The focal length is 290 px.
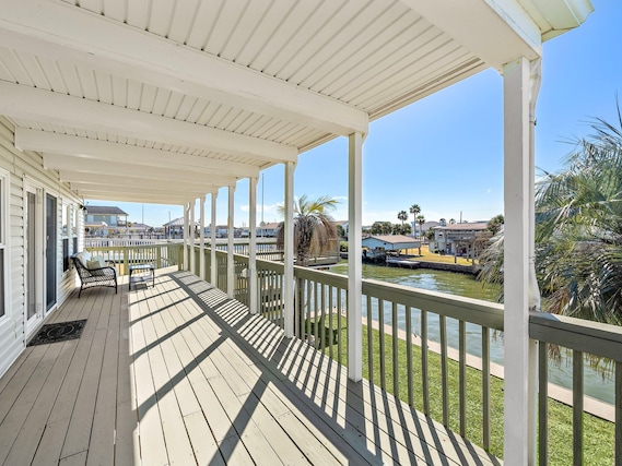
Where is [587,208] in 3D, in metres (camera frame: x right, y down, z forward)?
(2.73, -0.24, 3.04)

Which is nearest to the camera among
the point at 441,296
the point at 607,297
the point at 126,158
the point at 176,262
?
the point at 441,296

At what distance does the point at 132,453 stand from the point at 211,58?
260 cm

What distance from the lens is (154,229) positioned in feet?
126

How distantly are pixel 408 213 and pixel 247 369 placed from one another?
4165cm

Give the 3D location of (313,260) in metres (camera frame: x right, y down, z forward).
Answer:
(0.04, 0.89, 9.51)

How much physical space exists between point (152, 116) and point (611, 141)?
15.1 ft

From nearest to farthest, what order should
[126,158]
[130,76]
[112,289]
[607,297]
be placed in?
[130,76] → [607,297] → [126,158] → [112,289]

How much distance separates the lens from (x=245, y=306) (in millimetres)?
5274

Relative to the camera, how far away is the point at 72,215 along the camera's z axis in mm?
7069

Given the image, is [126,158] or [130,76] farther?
[126,158]

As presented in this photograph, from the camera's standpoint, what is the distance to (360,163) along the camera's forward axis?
283 cm

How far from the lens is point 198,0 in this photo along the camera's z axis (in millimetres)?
1451

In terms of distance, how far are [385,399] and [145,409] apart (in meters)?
1.93

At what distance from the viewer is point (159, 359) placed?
309cm

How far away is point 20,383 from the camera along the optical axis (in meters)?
2.53

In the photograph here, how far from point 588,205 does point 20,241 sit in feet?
20.1

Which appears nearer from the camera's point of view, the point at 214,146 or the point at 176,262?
the point at 214,146

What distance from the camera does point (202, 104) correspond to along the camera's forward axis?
2676mm

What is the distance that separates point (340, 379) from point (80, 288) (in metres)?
6.53

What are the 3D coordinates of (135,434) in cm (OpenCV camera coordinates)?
(-122, 140, 196)

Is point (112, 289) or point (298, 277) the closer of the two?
point (298, 277)

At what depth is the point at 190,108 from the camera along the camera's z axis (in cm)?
276
